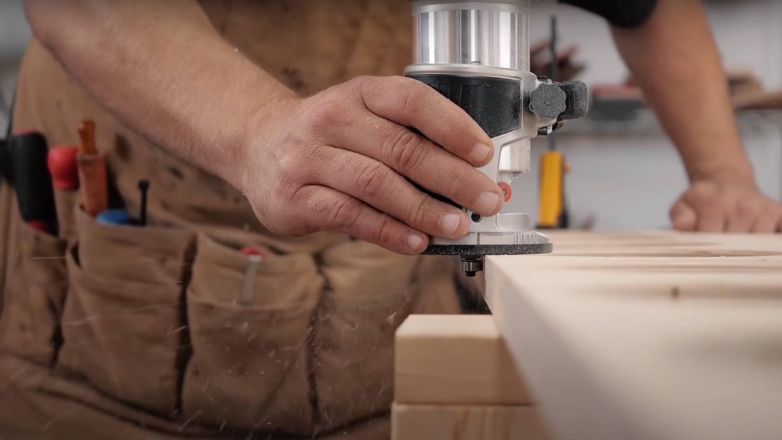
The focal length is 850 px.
What distance separates the black rubber router grip at [481, 99] from the apron pocket at [127, 312]? 44.3 cm.
From where the camera sits, does the wooden support block at [455, 362] lie nearer than the apron pocket at [127, 312]? Answer yes or no. Yes.
depth of the spot at pixel [176, 337] 76.6 cm.
Does the gap between the lens and the black rubber router grip exceed 89 cm? Answer yes or no. No.
what is distance of the spot at pixel [243, 25] to the camera 79.2 cm.
